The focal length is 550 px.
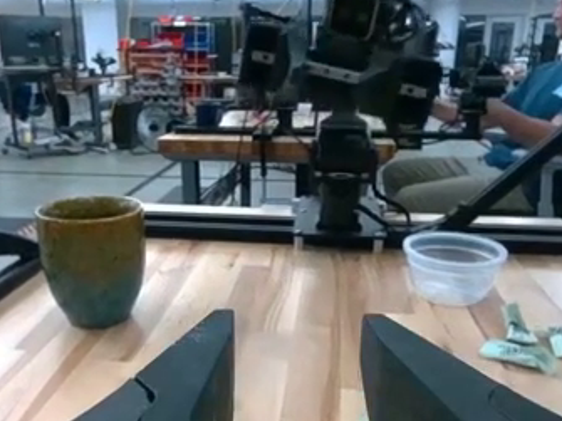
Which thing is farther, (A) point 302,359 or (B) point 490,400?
(A) point 302,359

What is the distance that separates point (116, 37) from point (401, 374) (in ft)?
18.06

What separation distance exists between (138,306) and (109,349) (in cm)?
9.5

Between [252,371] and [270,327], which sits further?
[270,327]

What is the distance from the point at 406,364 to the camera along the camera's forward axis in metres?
0.08

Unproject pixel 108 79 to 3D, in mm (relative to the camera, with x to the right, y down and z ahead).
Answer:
(-1621, -1217, 5093)

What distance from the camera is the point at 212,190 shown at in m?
2.05

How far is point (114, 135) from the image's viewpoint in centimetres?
513.1

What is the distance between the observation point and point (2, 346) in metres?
0.48

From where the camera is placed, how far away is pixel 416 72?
1.718 feet

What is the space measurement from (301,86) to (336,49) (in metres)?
0.05

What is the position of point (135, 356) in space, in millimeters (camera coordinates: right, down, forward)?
(-131, 131, 474)

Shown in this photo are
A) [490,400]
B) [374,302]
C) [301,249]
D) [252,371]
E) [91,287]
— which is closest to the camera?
[490,400]

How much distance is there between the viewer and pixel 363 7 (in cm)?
52.4

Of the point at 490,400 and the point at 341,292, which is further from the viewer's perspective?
the point at 341,292

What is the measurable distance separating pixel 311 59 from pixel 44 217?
0.29 m

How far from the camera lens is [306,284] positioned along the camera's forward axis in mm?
637

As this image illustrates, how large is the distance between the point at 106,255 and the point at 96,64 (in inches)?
203.13

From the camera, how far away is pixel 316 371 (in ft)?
1.49

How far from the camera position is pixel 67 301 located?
1.652 ft

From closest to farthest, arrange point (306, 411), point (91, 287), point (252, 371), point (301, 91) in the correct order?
point (306, 411), point (252, 371), point (91, 287), point (301, 91)

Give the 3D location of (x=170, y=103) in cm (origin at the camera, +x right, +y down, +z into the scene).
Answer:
(-102.3, -97.9, 502.7)

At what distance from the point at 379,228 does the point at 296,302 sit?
22.9cm
